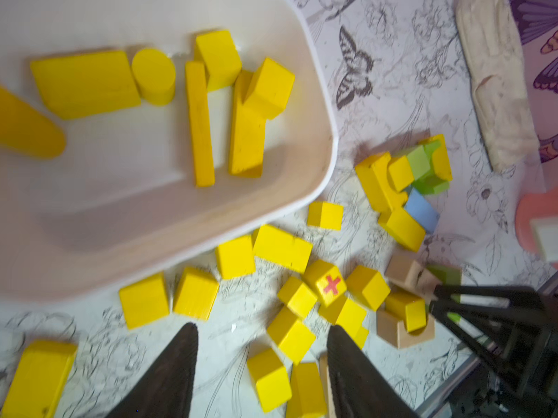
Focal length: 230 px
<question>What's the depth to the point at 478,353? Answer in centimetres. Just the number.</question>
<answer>23.2</answer>
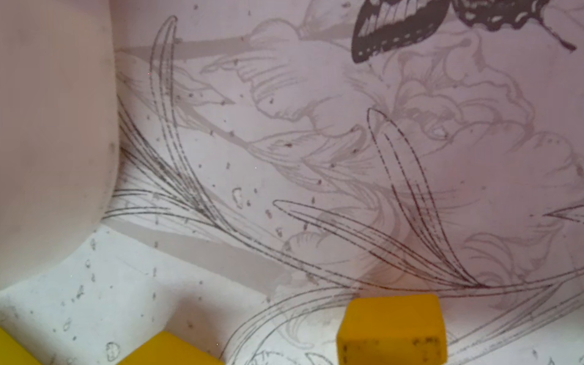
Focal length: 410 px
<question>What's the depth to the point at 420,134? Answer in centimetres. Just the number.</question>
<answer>12.5</answer>
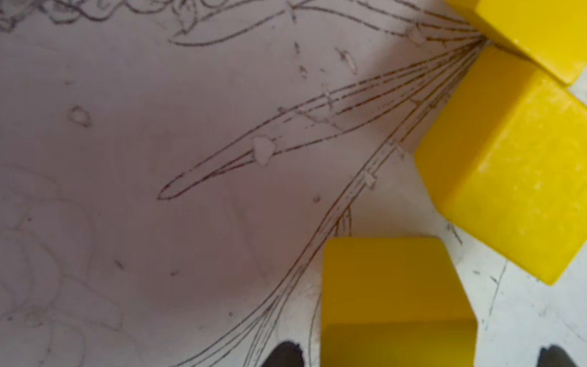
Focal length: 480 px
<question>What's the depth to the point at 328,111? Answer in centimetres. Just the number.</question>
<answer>10.9</answer>
